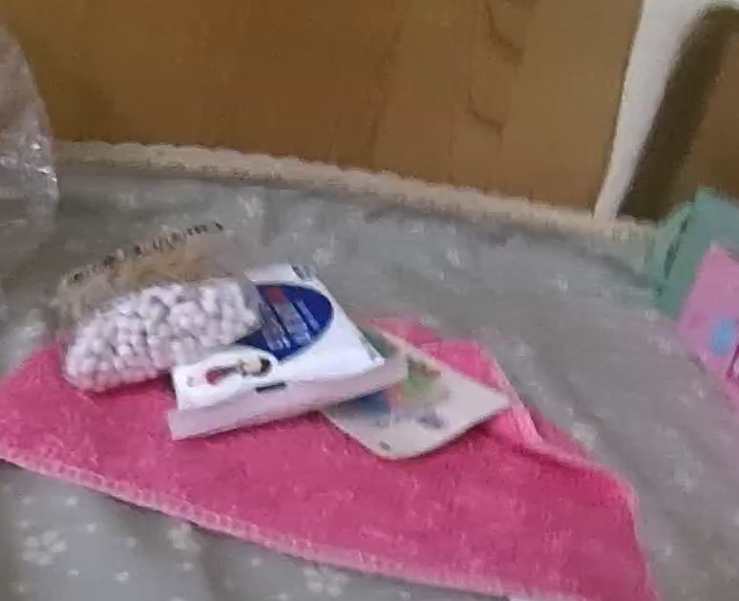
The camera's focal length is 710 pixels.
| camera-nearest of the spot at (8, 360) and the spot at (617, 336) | The spot at (8, 360). |
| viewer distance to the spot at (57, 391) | 21.4 cm. |
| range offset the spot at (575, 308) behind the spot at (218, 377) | 23.5 cm. |
